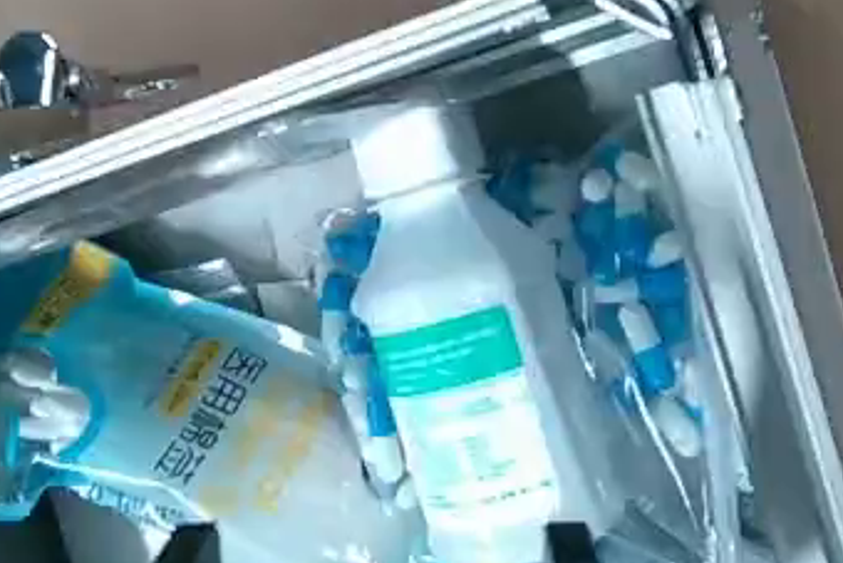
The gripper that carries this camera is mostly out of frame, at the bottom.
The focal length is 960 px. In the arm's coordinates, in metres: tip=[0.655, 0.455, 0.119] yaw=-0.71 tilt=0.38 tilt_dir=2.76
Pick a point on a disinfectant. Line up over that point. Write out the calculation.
Disinfectant: pixel (450, 370)
Where the gripper would land: (481, 434)
Gap right in the image ≈ -0.007 m
Gap up in the image ≈ 0.013 m
Image right, in the arm's axes = (cos(yaw), sin(yaw)) = (cos(-0.71), sin(-0.71)) = (0.758, -0.652)
Image up, in the arm's axes = (-sin(yaw), cos(yaw)) = (0.652, 0.758)
Move = gap right * image right + gap up * image up = -0.007 * (0.758, -0.652) + 0.013 * (0.652, 0.758) = (0.003, 0.014) m
Target = tip + move = (0.655, 0.455) + (0.003, 0.014) = (0.658, 0.469) m
Distance to move = sqrt(0.003^2 + 0.014^2) = 0.014 m
Lined up already (within 0.02 m)? 0.014 < 0.02, so yes
